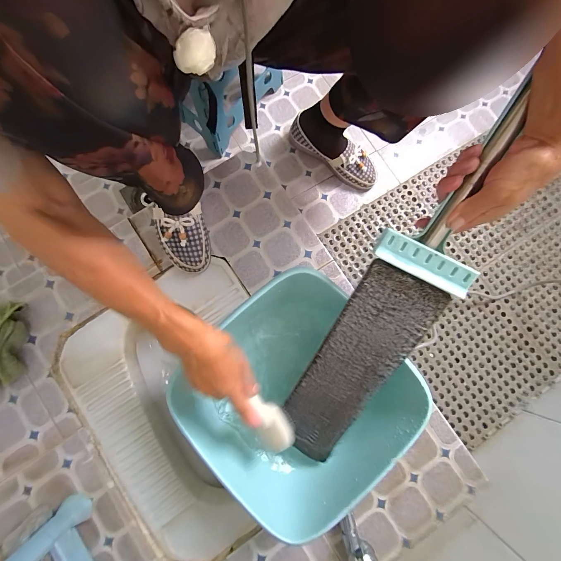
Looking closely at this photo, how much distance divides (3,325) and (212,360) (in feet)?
1.383

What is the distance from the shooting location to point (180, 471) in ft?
1.657

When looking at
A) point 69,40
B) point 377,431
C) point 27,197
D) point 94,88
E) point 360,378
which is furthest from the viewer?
point 377,431

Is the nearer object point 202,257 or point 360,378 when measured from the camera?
point 360,378

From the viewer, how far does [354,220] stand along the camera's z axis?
671 millimetres

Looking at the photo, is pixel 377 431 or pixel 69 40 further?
pixel 377 431

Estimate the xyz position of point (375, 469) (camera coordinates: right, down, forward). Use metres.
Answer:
(0.141, 0.282, 0.403)

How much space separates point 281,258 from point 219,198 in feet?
0.595

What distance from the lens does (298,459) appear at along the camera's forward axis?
0.484m

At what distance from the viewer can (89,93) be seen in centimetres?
14.6

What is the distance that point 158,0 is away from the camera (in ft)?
0.499

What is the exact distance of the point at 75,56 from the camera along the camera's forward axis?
131mm

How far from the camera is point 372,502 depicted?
48.9 centimetres

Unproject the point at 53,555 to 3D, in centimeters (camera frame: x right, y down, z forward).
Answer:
(-34.0, 41.2, 40.5)

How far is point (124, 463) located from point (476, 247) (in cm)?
88.6

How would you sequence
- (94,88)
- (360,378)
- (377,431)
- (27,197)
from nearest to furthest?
(94,88) → (27,197) → (360,378) → (377,431)

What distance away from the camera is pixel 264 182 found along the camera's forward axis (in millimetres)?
565

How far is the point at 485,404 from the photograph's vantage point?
60.0 centimetres

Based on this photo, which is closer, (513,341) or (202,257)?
(202,257)

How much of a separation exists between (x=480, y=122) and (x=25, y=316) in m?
1.175

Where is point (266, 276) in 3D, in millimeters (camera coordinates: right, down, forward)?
(-28, -7, 536)

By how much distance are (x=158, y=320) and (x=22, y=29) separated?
24.5 centimetres

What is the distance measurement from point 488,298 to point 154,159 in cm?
74.3
